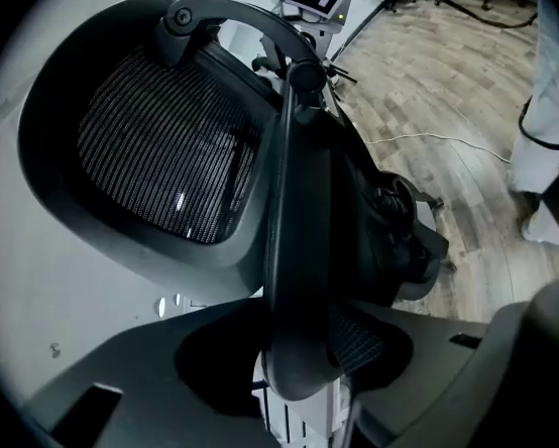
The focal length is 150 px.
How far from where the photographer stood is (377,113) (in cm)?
105.7

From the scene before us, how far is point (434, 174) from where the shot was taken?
0.63m

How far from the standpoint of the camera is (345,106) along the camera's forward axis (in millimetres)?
1506

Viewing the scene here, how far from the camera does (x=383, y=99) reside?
989 mm

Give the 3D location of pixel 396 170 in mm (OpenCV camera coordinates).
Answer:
(846, -399, 888)

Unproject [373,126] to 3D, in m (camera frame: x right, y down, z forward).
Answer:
(0.860, -0.916, 1.104)

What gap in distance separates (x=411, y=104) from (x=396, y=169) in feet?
1.97

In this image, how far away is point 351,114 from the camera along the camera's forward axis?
1394mm

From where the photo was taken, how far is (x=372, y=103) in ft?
3.65

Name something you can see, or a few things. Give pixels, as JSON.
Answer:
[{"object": "mesh backrest", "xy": [159, 154]}]

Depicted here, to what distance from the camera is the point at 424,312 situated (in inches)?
22.21

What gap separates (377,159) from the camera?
3.431 ft
